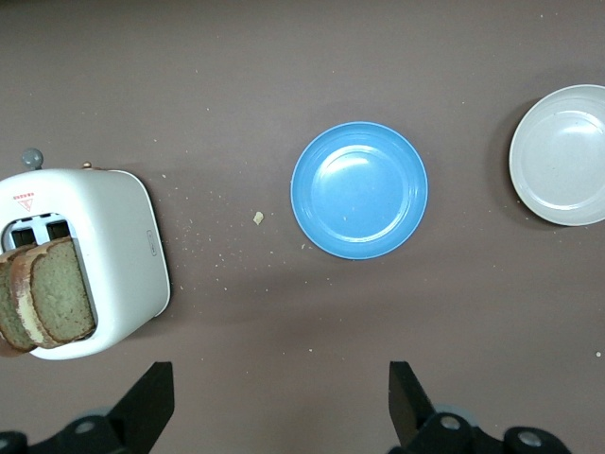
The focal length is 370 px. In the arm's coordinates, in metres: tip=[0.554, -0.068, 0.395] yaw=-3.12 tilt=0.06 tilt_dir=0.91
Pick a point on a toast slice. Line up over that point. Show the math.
Toast slice: pixel (47, 284)
Where the gripper would land: (309, 237)
Gap right in the picture ≈ -0.260 m
Gap up in the picture ≈ -0.015 m
Picture right, in the arm's axes = (cos(yaw), sin(yaw)) = (cos(-3.12), sin(-3.12)) = (-1.000, -0.022)
Picture up, in the arm's axes = (-sin(yaw), cos(yaw)) = (0.022, -1.000)
Move = gap right × picture right + gap up × picture up = -0.260 × (-1.000, -0.022) + (-0.015) × (0.022, -1.000) = (0.260, 0.021) m
Target = tip + move = (0.554, -0.068) + (0.260, 0.021) = (0.814, -0.047) m
Distance to move = √(0.260² + 0.021²) = 0.261 m
Already lined up (within 0.02 m)? 0.261 ≥ 0.02, so no
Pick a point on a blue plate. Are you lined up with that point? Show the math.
Blue plate: pixel (360, 184)
Where the gripper would land: (309, 237)
Gap right in the picture ≈ 0.077 m
Gap up in the picture ≈ 0.075 m
Picture right, in the arm's axes = (cos(yaw), sin(yaw)) = (cos(-3.12), sin(-3.12)) = (-1.000, -0.022)
Picture up, in the arm's axes = (-sin(yaw), cos(yaw)) = (0.022, -1.000)
Move = gap right × picture right + gap up × picture up = 0.077 × (-1.000, -0.022) + 0.075 × (0.022, -1.000) = (-0.075, -0.077) m
Target = tip + move = (0.554, -0.068) + (-0.075, -0.077) = (0.479, -0.145) m
Distance to move = √((-0.075)² + (-0.077)²) = 0.107 m
Lined up (within 0.02 m)? 0.107 ≥ 0.02, so no
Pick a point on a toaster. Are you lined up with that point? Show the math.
Toaster: pixel (99, 207)
Where the gripper would land: (309, 237)
Gap right in the picture ≈ -0.241 m
Gap up in the picture ≈ 0.057 m
Picture right, in the arm's axes = (cos(yaw), sin(yaw)) = (cos(-3.12), sin(-3.12)) = (-1.000, -0.022)
Picture up, in the arm's axes = (-sin(yaw), cos(yaw)) = (0.022, -1.000)
Move = gap right × picture right + gap up × picture up = -0.241 × (-1.000, -0.022) + 0.057 × (0.022, -1.000) = (0.242, -0.052) m
Target = tip + move = (0.554, -0.068) + (0.242, -0.052) = (0.796, -0.120) m
Distance to move = √(0.242² + (-0.052)²) = 0.248 m
Lined up (within 0.02 m)? 0.248 ≥ 0.02, so no
